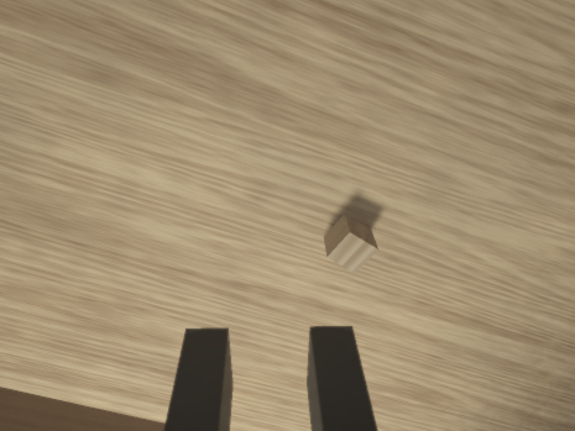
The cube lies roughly 13 centimeters from the fingertips.
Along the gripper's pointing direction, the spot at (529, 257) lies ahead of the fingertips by 13 centimeters.
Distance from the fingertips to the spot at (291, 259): 15 centimeters.
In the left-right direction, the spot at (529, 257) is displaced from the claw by 16 centimeters right.
